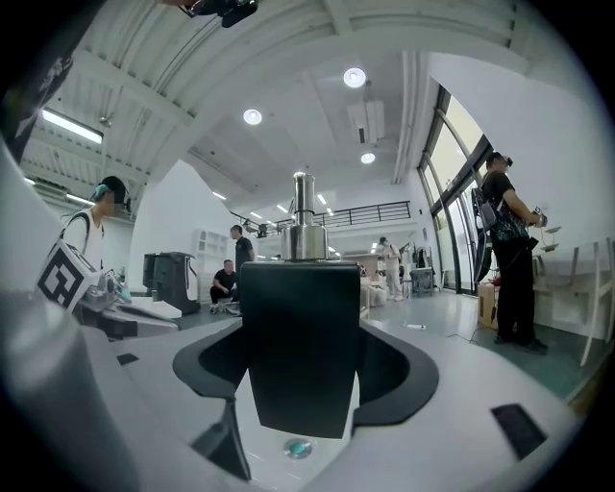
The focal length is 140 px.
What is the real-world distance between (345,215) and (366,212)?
911mm

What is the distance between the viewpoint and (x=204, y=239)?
340.2 cm

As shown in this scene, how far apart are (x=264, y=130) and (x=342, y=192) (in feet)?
13.437

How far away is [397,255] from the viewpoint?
317.6 centimetres

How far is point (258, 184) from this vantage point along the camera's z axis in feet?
22.488

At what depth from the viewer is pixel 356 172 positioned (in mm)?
5725

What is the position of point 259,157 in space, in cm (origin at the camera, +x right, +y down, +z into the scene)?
(-183.7, -366.5, 518.6)

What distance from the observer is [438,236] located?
11.826ft

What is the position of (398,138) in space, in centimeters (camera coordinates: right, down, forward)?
(310.6, -366.4, 372.7)

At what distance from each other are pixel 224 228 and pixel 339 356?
4952mm

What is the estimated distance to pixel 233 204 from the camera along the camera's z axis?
25.752 ft

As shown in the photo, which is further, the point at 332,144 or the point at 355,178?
the point at 355,178

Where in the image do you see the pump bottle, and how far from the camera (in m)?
[300,336], 0.080 m

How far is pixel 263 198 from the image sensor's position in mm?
7399

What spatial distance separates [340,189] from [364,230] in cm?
231.1

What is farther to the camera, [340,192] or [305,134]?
[340,192]

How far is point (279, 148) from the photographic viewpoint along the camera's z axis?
482.4cm

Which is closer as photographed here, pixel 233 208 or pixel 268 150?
pixel 268 150
